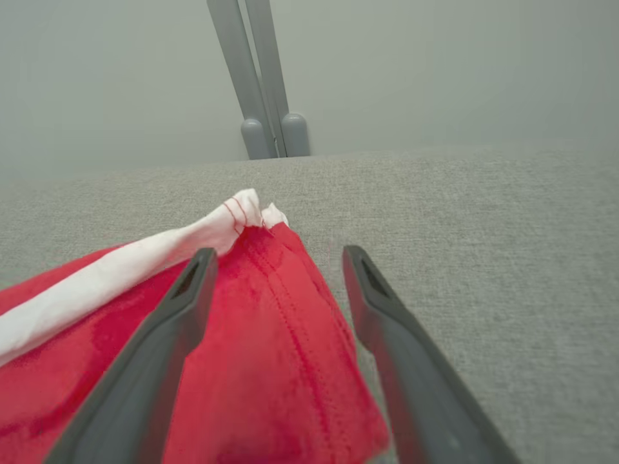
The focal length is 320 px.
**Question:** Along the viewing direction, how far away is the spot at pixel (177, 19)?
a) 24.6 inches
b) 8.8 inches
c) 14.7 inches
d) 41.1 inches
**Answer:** c

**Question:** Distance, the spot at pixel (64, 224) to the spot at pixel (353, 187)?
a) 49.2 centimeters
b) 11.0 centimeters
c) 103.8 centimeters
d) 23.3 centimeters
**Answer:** d

